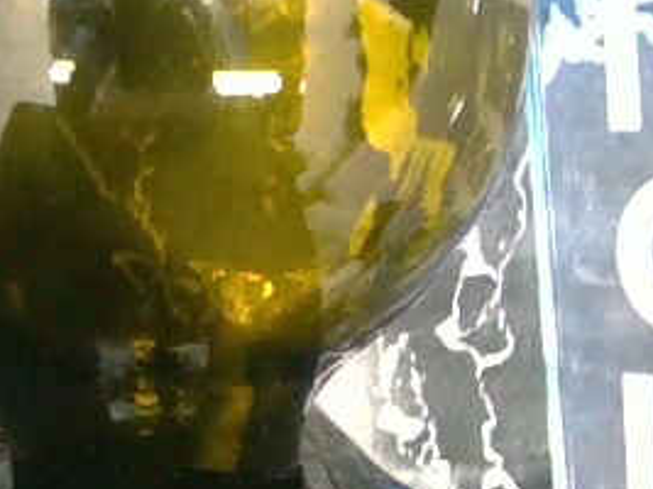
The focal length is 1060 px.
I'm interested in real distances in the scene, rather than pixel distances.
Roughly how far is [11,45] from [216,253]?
22mm

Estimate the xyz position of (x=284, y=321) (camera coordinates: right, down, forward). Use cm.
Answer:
(-0.4, 0.6, 8.8)

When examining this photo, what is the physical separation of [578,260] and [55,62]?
82 millimetres

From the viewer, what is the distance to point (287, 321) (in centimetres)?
8.8

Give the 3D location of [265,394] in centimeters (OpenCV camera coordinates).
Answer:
(-0.6, 1.3, 9.4)

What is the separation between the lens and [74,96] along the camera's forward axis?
0.246 ft

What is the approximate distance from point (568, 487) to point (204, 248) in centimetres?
8.2

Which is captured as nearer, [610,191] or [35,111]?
[35,111]

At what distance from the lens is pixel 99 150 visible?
77mm

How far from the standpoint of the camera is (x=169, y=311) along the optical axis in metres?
0.08

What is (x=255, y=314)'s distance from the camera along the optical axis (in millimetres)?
86

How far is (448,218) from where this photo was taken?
95mm

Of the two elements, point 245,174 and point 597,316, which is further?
point 597,316

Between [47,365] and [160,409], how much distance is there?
1.0cm

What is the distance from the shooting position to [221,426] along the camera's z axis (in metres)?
0.09

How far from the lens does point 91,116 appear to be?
7.6 cm

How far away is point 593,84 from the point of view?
132 mm

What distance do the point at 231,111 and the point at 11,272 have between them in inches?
0.88

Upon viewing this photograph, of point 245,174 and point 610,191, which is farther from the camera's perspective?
point 610,191

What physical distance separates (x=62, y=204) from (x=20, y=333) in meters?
0.01

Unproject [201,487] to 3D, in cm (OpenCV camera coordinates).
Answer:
(-1.2, 2.3, 9.7)
